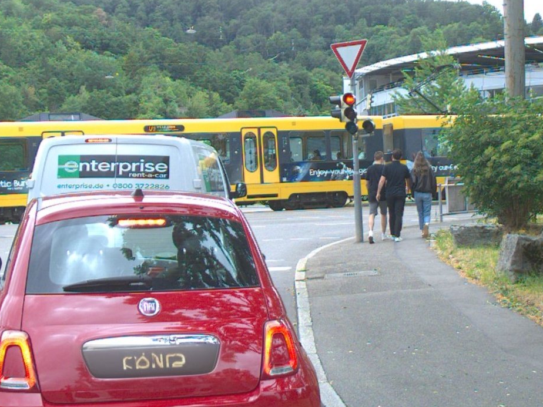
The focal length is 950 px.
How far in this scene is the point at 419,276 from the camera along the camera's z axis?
1271cm

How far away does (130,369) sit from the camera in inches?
158

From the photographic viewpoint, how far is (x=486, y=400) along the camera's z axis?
6.29m

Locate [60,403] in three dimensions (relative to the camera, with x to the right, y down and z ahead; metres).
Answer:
(-0.86, 0.78, 3.91)

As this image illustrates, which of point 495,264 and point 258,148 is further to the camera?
point 258,148

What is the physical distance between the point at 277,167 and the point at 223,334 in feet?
105

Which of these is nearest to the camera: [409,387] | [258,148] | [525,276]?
[409,387]

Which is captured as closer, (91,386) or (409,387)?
(91,386)

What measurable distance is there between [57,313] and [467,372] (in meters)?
3.93

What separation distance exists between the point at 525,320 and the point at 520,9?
41.8 feet

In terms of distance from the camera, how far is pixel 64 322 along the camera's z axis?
4088 millimetres

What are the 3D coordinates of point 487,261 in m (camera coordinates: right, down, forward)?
(3.03, 0.78, 13.24)

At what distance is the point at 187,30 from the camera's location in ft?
159

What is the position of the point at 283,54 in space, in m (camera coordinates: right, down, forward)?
(0.45, -5.35, 35.85)

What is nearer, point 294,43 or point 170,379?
point 170,379

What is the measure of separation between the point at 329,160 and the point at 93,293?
32.4 m

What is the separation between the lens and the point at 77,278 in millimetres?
4310

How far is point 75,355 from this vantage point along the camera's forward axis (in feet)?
13.1

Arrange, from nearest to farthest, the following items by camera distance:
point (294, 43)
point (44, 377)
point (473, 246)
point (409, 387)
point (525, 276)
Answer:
point (44, 377), point (409, 387), point (525, 276), point (473, 246), point (294, 43)

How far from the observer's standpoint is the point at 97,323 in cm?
409

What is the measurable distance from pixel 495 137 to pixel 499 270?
6.53 metres

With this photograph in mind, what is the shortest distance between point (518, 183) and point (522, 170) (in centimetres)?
25

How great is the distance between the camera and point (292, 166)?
36.1m
